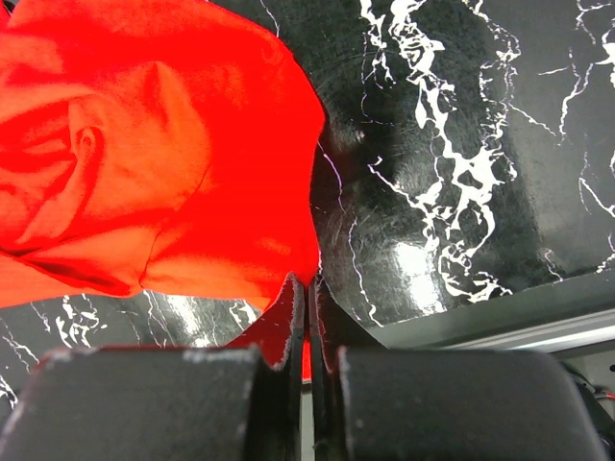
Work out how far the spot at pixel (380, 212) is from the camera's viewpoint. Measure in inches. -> Estimated at 11 in.
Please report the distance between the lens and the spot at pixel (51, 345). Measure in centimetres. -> I'd estimate 35 cm.
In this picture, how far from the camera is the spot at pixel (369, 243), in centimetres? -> 28 cm or so.
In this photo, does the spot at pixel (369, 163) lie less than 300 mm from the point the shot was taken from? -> yes
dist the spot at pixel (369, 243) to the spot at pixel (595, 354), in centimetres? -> It's about 18 cm.
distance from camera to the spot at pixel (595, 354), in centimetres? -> Depth: 27 cm.
